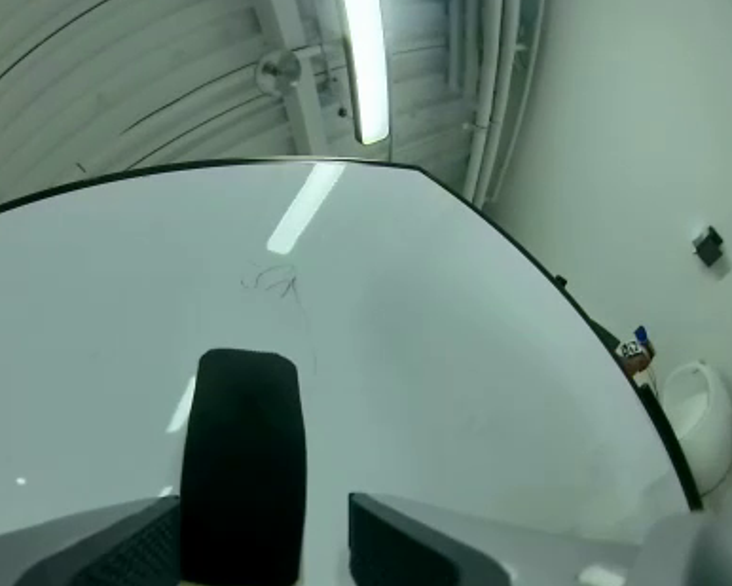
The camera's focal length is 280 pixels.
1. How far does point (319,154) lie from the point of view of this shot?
142.5 cm
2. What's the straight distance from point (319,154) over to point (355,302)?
141.8 cm
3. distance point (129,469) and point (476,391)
21.4 cm
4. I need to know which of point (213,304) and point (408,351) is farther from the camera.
point (408,351)
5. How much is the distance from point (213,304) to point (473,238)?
34.7 cm
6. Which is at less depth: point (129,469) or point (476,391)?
point (129,469)
